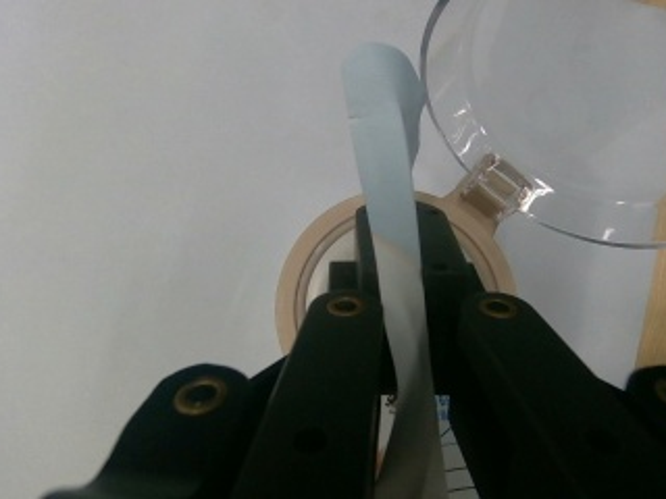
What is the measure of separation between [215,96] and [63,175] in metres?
0.091

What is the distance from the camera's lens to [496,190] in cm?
13.6

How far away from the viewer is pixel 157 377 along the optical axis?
238 mm

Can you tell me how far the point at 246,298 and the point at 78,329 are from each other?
0.088m

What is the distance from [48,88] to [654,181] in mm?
342

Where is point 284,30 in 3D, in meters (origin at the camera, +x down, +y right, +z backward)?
(-0.125, -0.027, -0.260)

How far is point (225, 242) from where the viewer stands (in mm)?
245

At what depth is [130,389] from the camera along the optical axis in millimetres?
237

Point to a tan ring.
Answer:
(294, 281)

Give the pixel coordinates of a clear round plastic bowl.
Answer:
[602,115]

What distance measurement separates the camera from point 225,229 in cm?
24.6

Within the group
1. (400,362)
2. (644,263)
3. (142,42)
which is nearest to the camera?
(400,362)

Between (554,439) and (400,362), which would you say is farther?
(400,362)

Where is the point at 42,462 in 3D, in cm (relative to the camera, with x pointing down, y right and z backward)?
(10.6, -14.4, -23.4)

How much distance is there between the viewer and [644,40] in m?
0.253

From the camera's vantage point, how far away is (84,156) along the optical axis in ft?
0.832

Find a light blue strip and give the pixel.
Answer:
(383, 125)

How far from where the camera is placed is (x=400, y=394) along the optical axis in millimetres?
82

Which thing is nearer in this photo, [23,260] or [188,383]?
[188,383]

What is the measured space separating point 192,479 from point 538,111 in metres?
0.263
